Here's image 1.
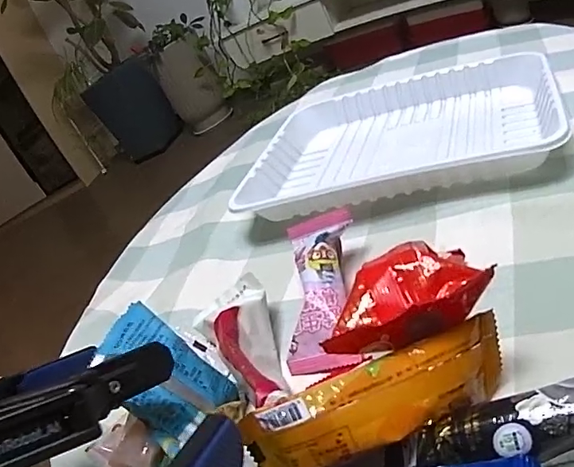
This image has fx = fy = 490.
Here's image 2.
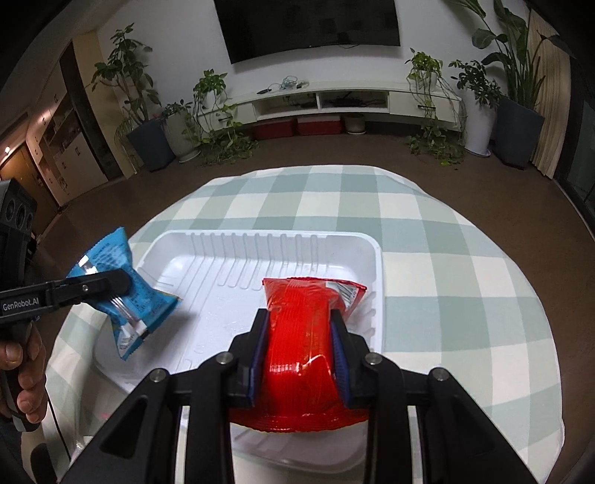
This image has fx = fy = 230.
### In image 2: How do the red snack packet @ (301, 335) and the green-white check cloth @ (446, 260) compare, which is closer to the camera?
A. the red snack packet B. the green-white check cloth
A

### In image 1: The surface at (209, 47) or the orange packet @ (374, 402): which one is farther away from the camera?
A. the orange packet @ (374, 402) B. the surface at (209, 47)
B

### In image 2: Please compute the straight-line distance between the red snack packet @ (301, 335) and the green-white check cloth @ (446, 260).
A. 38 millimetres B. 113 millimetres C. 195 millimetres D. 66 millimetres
C

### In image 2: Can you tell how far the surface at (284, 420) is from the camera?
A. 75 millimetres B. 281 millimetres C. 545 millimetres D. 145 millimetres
A

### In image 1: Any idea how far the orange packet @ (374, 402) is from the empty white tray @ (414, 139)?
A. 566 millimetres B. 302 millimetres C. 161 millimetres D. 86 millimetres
B

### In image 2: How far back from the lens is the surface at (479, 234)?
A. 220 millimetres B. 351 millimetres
A

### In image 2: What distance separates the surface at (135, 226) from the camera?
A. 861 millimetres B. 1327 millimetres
B

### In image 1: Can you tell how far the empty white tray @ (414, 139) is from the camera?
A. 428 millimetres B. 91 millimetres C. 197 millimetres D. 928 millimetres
A

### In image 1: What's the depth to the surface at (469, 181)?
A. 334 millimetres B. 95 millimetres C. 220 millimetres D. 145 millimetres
A

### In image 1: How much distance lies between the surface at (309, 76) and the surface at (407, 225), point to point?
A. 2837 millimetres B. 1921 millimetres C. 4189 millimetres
B

